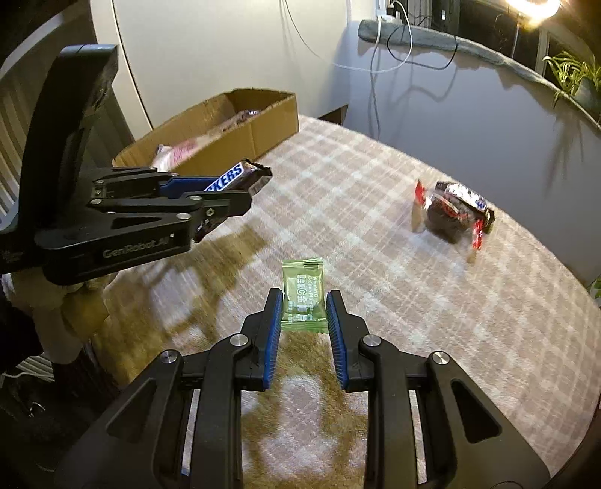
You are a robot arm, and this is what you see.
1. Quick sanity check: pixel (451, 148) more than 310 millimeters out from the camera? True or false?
true
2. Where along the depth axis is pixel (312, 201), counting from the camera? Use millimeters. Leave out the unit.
242
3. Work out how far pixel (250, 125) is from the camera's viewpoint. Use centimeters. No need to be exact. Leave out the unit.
25
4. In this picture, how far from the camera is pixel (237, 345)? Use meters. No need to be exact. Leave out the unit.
0.07
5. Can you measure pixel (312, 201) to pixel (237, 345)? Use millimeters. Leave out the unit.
188
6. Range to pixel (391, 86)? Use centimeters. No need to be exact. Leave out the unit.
56
